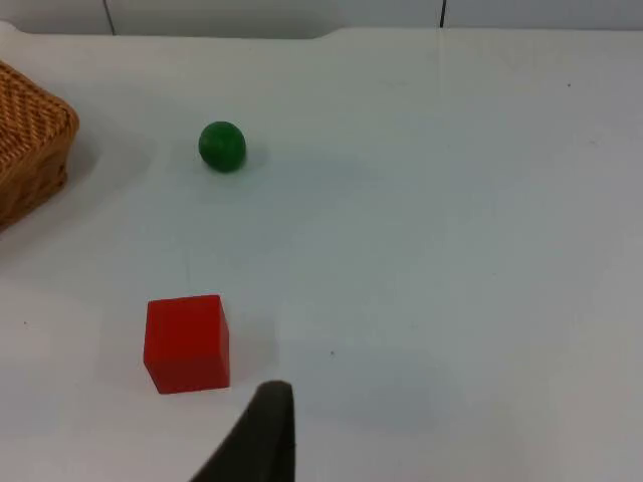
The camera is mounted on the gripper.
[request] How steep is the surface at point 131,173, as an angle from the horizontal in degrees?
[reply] 0 deg
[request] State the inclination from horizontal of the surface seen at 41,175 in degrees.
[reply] 70 deg
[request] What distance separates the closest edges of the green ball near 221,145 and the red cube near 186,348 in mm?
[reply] 175 millimetres
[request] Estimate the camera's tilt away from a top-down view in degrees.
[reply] 41 deg
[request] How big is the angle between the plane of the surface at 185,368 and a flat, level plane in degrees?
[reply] 87 deg
